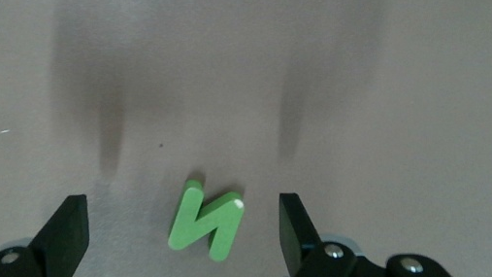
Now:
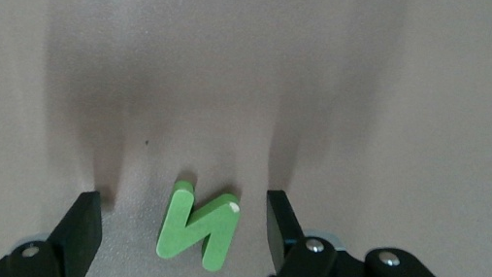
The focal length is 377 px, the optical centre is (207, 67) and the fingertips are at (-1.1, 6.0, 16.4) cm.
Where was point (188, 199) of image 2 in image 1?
[198, 197]
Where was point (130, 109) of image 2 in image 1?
[138, 112]
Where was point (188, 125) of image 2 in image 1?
[197, 129]
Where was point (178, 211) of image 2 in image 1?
[189, 207]
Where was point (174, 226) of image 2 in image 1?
[184, 221]
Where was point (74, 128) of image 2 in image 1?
[80, 129]
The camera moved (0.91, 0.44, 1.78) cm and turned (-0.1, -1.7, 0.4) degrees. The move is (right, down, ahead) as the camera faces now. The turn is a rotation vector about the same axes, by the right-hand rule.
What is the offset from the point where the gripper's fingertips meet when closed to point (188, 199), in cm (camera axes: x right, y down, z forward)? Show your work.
Match in image 1: (198, 197)
Lens distortion: small
Corrected for the turn = (198, 197) rotated by (0.1, 1.7, -0.4) degrees = (210, 196)
Shift in x = 210 - 188 = 22 px
Pixels from centre = 210 - 207 = 3 px
Depth = (focal length * move right - pixels from centre * move ahead) / shift = (377 * 0.91 - 3 * 1.78) / 22 = (343.07 - 5.34) / 22 = 337.73 / 22 = 15.4 cm
Right of the camera = (x - centre x) * depth / focal length = (188 - 207) * 15.4 / 377 = -0.8 cm
Down from the camera = (y - centre y) * depth / focal length = (199 - 67) * 15.4 / 377 = 5.4 cm
From the fingertips = (right, down, depth) - fingertips = (-0.8, 5.4, 15.4) - (-1.1, 6.0, 16.4) = (0.3, -0.6, -1.0) cm
Between the fingers? yes
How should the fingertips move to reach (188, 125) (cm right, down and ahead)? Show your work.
Match in image 1: (197, 129)
Lens distortion: small
Corrected for the turn = (197, 129) rotated by (0.1, 1.7, -0.4) degrees = (209, 128)
Shift in x = 209 - 188 = 21 px
Pixels from centre = 209 - 207 = 2 px
Depth = (focal length * move right - pixels from centre * move ahead) / shift = (377 * 0.91 - 2 * 1.78) / 21 = (343.07 - 3.56) / 21 = 339.51 / 21 = 16.2 cm
Right of the camera = (x - centre x) * depth / focal length = (188 - 207) * 16.2 / 377 = -0.8 cm
Down from the camera = (y - centre y) * depth / focal length = (125 - 67) * 16.2 / 377 = 2.5 cm
From the fingertips = (right, down, depth) - fingertips = (-0.8, 2.5, 16.2) - (-1.1, 6.0, 16.4) = (0.3, -3.5, -0.2) cm
Between the fingers? no
